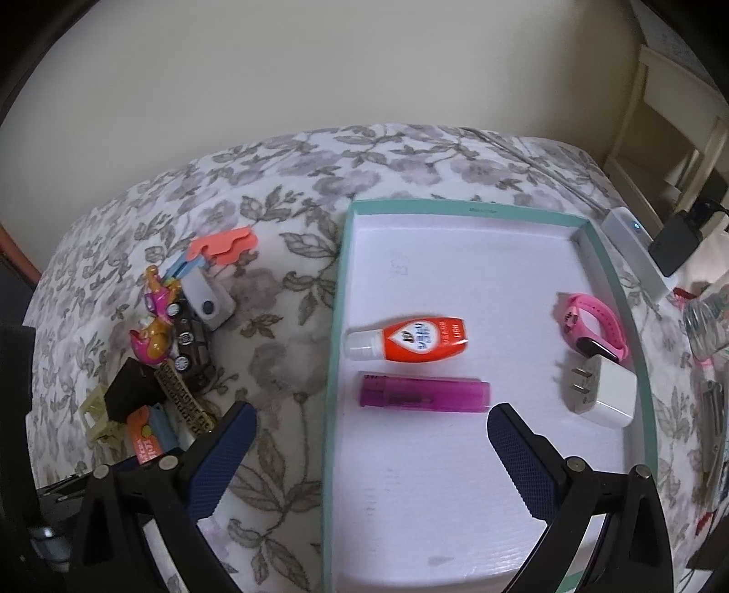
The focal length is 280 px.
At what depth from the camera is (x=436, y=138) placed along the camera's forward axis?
0.312m

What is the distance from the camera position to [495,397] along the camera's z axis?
0.163 m

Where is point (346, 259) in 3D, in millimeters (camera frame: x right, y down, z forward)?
(-16, -43, 190)

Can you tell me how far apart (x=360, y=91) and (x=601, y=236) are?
37.0cm

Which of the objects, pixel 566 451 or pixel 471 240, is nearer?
pixel 566 451

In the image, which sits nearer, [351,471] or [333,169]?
[351,471]

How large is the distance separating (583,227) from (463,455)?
23.5 centimetres

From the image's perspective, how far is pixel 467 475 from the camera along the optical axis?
143mm

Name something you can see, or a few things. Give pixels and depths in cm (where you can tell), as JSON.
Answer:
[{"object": "white USB stick", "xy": [207, 296], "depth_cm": 17.3}, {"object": "white hub", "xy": [636, 246]}, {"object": "pink watch", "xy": [592, 326]}, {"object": "white charger", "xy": [601, 392], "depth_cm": 12.9}, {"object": "orange bottle", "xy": [410, 340], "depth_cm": 16.5}, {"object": "teal-rimmed white tray", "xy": [343, 284], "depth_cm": 18.1}]

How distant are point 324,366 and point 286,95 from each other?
0.398m

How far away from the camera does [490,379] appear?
6.65 inches

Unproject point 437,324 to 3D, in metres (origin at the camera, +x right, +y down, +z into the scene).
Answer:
(0.041, 0.002, 0.167)

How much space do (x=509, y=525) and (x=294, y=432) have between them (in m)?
0.152

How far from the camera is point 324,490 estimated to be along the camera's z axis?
12.3 cm

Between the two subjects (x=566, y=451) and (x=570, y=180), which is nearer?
(x=566, y=451)

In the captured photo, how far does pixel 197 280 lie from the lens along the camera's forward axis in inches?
6.83

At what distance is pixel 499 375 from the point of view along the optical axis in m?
0.169

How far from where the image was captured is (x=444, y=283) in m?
0.204
